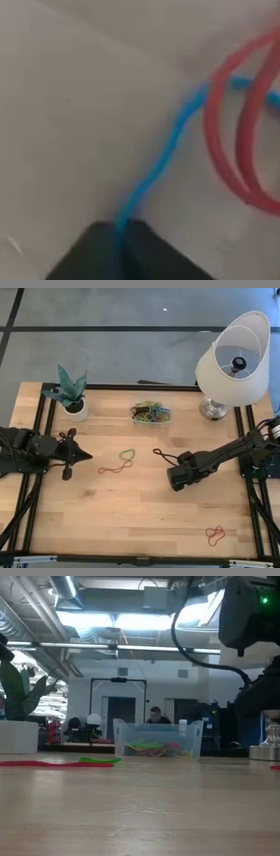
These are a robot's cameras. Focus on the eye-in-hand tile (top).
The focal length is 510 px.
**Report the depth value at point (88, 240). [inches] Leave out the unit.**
3.4

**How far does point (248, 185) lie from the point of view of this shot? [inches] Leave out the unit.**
3.9

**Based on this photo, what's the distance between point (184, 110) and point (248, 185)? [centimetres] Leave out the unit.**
2.0

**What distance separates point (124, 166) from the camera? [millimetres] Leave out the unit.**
93

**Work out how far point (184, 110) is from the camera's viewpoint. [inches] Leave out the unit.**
3.6

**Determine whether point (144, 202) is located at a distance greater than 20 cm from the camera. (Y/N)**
N

